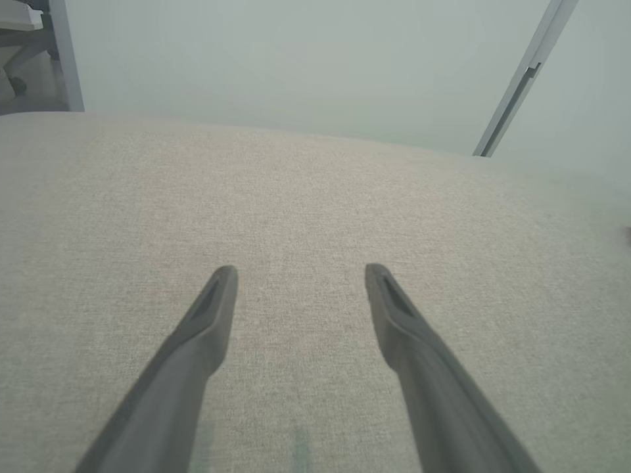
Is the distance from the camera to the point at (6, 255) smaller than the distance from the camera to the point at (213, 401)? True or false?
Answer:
false
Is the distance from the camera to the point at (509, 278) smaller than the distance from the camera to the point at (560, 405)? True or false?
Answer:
false
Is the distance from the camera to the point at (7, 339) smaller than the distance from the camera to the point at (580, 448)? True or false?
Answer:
true
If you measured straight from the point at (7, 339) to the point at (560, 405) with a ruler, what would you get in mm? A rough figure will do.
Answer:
I'd say 323 millimeters.
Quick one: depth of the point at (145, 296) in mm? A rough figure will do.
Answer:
Somewhere near 188 millimeters.
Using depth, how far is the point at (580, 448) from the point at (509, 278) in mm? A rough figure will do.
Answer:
Somewhere around 125 millimeters.
